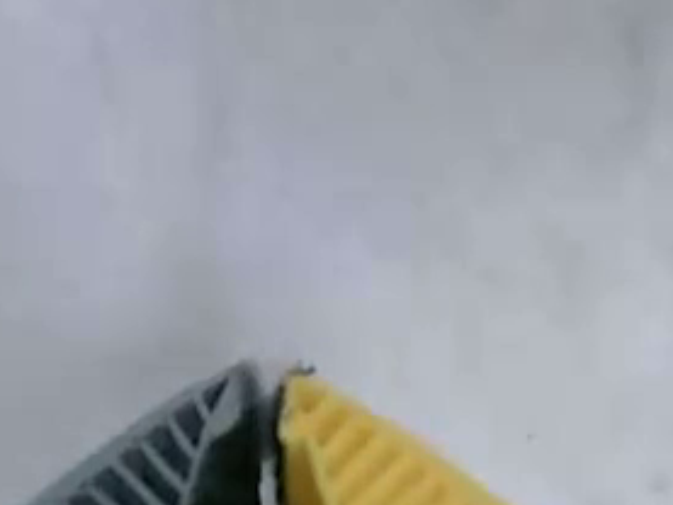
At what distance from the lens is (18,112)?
0.159m

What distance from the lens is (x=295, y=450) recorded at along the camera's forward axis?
11.6cm

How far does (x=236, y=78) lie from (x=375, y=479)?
64 mm

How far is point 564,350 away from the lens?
0.137m

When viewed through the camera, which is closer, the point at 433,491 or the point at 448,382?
the point at 433,491

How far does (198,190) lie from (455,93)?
0.124 feet

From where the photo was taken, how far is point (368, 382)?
14.3 centimetres

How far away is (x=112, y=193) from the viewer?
0.154 meters

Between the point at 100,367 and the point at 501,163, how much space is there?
0.203 feet

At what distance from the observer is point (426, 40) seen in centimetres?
14.4

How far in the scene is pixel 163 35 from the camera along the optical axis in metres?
0.154

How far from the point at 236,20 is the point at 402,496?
7.4 cm

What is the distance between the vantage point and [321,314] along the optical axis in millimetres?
145

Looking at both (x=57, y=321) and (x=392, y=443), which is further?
(x=57, y=321)

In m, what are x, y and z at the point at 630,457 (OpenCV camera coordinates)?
(0.036, 0.025, 0.134)

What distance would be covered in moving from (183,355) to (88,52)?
0.046 m

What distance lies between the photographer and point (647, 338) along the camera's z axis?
5.30 inches

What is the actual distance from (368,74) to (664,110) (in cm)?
3.8

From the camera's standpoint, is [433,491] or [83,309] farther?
[83,309]

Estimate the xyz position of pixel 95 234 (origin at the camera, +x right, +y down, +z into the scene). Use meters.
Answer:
(-0.034, -0.003, 0.155)

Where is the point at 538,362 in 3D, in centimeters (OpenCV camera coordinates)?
(2.5, 1.4, 13.8)
